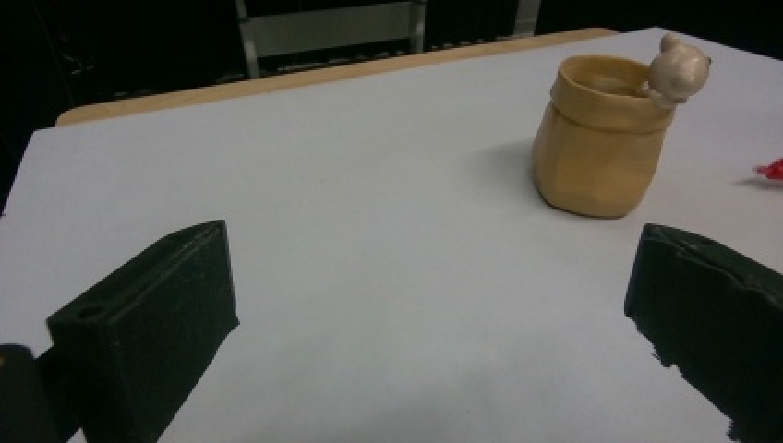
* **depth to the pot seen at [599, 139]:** 22.8 cm
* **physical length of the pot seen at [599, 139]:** 11.1 cm
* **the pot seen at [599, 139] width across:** 6.9 cm
